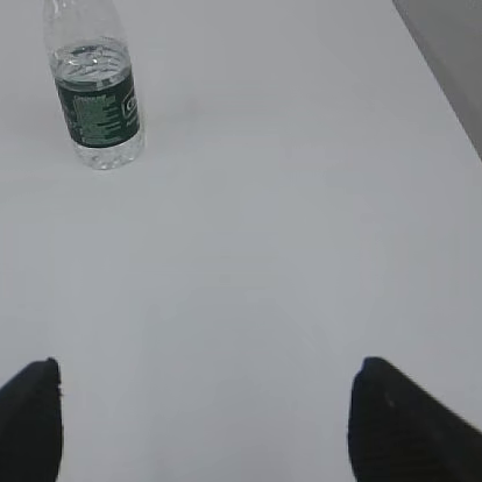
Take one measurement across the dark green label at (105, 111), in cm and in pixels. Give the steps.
True span: about 5.6 cm
Endpoints: (65, 116), (137, 108)
Apparent span = sqrt((137 - 65)^2 + (116 - 108)^2) = 72 px
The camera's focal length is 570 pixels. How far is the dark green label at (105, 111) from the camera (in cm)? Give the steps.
Distance from the camera = focal length * true span / apparent span = 570 * 5.6 / 72 = 44.3 cm
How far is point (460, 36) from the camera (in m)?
0.75
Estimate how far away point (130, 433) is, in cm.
33.4
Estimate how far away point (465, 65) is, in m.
0.79
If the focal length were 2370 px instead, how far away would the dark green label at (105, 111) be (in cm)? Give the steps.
Distance from the camera = focal length * true span / apparent span = 2370 * 5.6 / 72 = 184.3 cm
